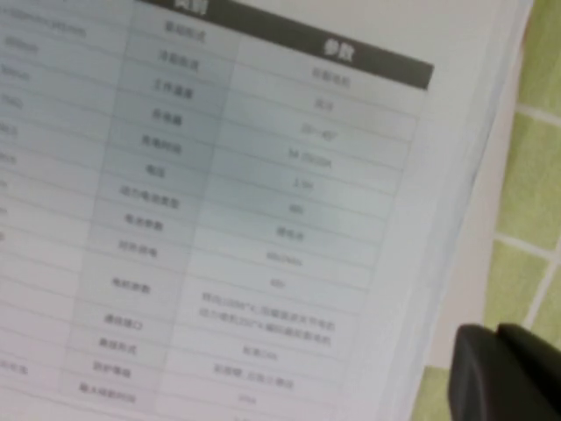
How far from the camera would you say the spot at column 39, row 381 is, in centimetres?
About 18.1 cm
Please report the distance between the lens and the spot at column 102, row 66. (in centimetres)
About 16.6 cm
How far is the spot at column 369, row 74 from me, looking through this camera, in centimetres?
About 16.5 cm
